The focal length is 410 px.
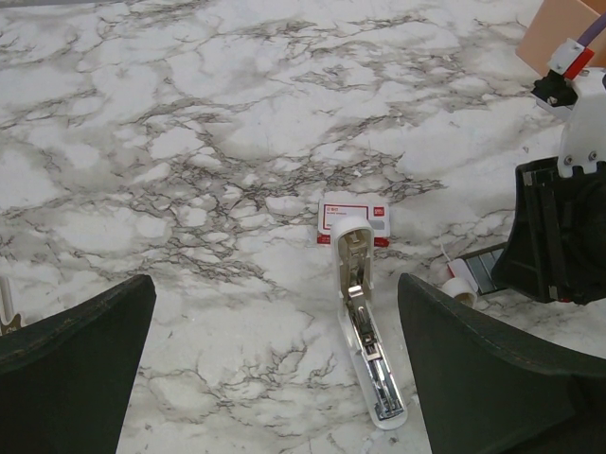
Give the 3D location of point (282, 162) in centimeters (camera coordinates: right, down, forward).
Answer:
(-2.2, -6.9, 43.7)

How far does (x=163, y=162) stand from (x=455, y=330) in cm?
39.9

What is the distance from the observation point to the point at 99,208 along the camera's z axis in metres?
0.413

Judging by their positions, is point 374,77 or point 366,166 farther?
point 374,77

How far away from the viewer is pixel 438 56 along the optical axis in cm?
50.5

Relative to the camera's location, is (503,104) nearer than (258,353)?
No

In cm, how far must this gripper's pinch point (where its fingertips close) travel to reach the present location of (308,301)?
22.8

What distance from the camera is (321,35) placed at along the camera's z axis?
0.522m

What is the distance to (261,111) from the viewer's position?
1.537 ft

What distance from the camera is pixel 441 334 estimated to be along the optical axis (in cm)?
10.8

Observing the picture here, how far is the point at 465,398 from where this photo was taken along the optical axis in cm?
9.3

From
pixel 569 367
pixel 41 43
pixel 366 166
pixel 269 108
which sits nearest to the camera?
pixel 569 367

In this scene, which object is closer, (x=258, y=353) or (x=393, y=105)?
(x=258, y=353)

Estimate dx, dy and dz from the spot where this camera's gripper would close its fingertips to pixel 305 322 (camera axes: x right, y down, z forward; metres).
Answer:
(0.012, 0.064, 0.214)

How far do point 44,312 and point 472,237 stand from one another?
1.336ft

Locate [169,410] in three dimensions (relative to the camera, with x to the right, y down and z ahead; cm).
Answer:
(-10.9, 15.1, 33.1)

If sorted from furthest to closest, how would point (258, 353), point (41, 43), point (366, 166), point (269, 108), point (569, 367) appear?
point (41, 43) > point (269, 108) > point (366, 166) > point (258, 353) > point (569, 367)

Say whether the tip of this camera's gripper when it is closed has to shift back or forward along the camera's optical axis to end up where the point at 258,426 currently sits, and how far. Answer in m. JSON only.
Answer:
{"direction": "forward", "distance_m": 0.178}

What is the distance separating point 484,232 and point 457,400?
33.6cm

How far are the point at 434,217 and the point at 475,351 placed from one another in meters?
0.336

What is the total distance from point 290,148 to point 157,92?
17.8cm

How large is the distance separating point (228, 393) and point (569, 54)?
0.343 metres

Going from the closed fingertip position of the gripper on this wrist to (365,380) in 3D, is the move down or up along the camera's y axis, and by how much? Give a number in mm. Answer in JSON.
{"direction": "down", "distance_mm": 104}

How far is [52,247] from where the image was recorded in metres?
0.395

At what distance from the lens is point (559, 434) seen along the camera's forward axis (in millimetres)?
62

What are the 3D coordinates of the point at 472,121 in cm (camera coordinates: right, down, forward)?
(18.9, -11.8, 46.0)

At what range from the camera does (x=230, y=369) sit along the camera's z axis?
1.133 feet
